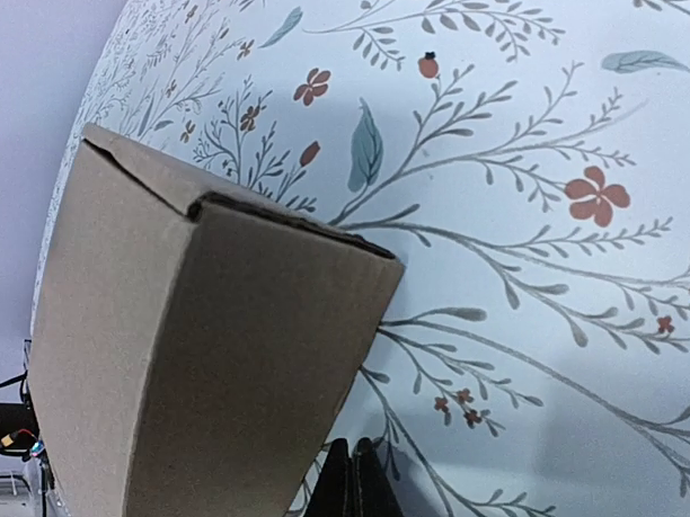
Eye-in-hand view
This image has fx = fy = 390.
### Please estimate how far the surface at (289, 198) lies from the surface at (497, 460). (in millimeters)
102

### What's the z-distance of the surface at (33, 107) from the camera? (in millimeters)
449

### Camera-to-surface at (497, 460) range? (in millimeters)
76

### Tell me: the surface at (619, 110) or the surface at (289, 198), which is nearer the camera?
surface at (619, 110)

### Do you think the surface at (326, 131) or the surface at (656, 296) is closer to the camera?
surface at (656, 296)

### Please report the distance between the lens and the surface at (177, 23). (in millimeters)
257

